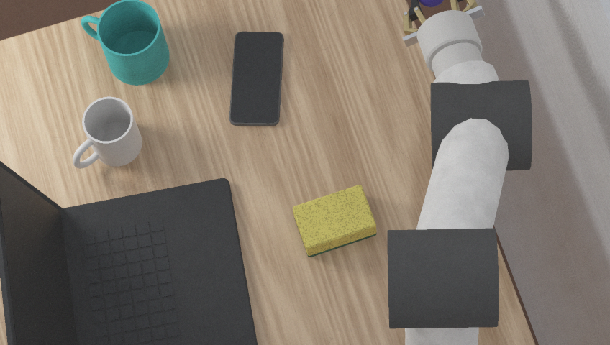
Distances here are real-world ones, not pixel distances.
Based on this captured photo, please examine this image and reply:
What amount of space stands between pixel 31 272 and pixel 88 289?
14.2 cm

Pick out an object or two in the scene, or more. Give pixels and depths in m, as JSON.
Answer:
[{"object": "sponge", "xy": [334, 221], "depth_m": 2.214}, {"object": "phone", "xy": [257, 78], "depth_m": 2.336}]

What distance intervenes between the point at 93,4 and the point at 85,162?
1.190 metres

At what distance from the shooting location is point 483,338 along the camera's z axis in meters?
2.179

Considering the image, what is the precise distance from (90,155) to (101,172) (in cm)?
2.9

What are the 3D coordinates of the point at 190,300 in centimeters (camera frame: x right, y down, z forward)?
(-15.4, 17.1, 221.3)

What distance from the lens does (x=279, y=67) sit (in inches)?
92.17

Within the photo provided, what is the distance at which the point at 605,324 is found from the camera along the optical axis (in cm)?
243.6

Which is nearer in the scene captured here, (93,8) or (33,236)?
(33,236)

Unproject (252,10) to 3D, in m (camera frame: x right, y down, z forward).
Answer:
(-0.075, -0.234, 2.388)

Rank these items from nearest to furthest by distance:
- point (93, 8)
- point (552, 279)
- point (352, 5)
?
1. point (352, 5)
2. point (552, 279)
3. point (93, 8)

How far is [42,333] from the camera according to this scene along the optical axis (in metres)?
2.082

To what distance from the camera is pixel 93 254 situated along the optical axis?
7.368ft

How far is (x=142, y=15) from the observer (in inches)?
91.95

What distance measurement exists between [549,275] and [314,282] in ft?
2.177

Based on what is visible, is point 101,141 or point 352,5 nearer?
point 101,141

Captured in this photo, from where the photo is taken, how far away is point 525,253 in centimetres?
292.4

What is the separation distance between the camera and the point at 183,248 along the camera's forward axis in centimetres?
224.2
